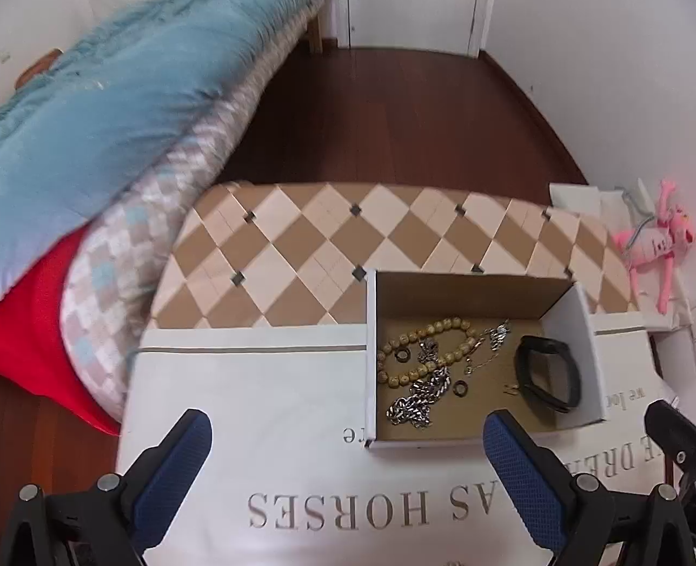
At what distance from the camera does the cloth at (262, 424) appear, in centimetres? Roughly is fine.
About 25 cm
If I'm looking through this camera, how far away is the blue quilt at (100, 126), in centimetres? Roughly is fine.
About 29 cm
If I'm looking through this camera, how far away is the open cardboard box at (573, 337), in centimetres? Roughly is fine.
About 23 cm
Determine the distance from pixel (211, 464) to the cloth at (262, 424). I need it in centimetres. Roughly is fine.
About 6 cm
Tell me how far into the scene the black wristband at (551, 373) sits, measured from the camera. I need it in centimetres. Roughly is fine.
About 26 cm
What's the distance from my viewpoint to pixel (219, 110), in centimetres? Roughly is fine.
About 52 cm
